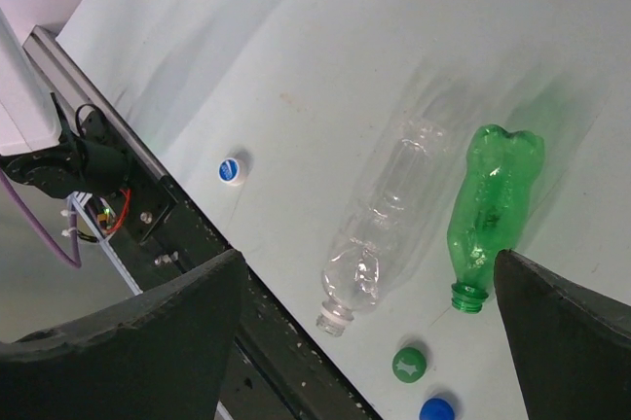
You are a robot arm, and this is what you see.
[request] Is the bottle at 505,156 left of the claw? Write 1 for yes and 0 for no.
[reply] 0
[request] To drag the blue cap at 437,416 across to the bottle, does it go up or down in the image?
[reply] up
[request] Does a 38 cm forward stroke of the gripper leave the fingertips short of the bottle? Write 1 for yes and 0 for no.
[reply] 0
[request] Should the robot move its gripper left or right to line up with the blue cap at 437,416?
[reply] right
